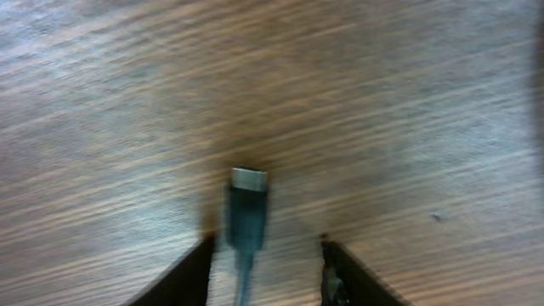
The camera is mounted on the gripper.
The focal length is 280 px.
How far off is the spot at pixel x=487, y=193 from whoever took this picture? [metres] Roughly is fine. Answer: Approx. 0.09 m
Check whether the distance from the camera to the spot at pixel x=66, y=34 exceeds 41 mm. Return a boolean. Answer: True
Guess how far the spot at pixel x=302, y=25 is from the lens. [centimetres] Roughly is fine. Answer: Approx. 6 cm
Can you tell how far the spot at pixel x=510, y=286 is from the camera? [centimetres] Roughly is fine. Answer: Approx. 12 cm
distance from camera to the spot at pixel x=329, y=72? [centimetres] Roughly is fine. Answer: Approx. 7 cm
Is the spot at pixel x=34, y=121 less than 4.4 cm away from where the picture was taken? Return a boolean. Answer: False
